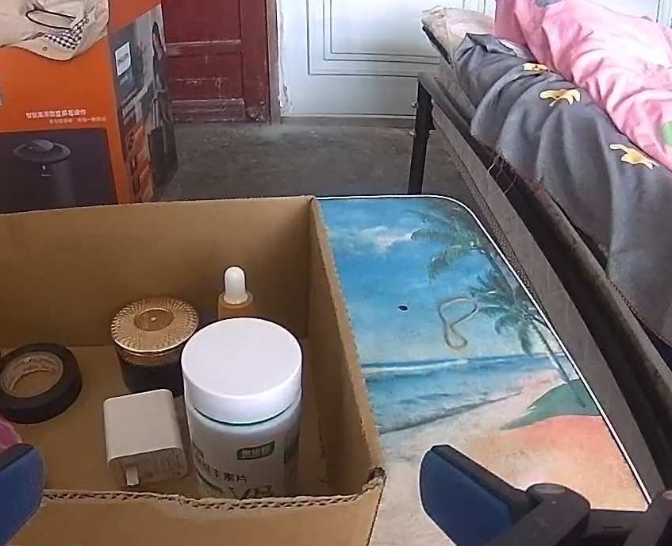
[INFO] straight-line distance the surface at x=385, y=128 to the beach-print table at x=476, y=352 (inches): 70.7
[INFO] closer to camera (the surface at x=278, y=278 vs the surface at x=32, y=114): surface at x=278, y=278
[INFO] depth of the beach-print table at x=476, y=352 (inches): 17.2
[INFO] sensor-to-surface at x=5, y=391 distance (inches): 13.8
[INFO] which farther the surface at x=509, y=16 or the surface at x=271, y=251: surface at x=509, y=16
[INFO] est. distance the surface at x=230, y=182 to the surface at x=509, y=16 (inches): 39.5
